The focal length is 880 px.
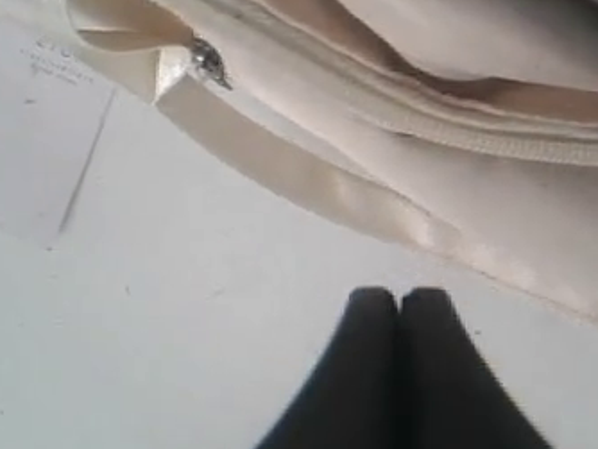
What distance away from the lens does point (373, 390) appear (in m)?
0.090

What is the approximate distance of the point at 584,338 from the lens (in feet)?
1.093

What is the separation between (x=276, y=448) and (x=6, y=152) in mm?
306

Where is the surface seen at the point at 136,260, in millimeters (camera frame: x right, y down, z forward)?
(-63, 13, 362)

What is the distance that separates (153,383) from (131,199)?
7.5cm

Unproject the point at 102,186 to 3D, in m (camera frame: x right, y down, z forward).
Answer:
(-0.077, -0.015, 0.358)

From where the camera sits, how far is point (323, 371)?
0.312ft

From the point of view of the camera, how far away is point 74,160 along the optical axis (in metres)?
0.357

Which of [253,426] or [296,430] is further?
[253,426]

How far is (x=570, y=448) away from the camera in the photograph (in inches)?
13.49

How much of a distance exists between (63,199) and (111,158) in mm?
26

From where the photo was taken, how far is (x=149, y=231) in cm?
35.8

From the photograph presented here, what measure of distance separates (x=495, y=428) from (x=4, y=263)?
0.320 metres

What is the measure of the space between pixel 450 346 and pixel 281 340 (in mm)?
262

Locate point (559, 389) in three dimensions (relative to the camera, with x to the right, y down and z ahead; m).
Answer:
(0.099, 0.063, 0.339)

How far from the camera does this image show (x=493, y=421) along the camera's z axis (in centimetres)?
8.4

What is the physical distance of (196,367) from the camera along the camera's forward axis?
1.203 ft

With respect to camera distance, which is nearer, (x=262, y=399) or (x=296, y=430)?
(x=296, y=430)

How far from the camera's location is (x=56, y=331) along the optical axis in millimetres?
375

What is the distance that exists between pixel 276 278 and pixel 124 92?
93 mm
